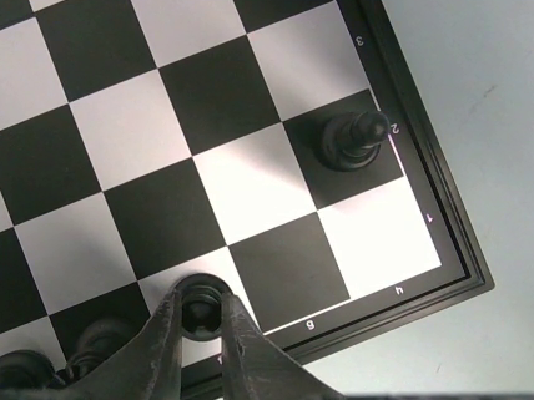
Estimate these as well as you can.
Prompt: If the camera image were mistakenly flipped horizontally, would the round-headed black pawn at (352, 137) appear to the left or right of the gripper?
Response: left

Prompt: Would the left arm have the shorter reach to the board at (61, 123), if arms stood at the photo's left and right edges?
Response: yes

Prompt: If the gripper is at the image centre, which way, right or left, must it move in the image to reach the round-headed black pawn?
Response: right

Prompt: Which side edge of the image is the board at (61, 123) close to, right or left?
Response: left

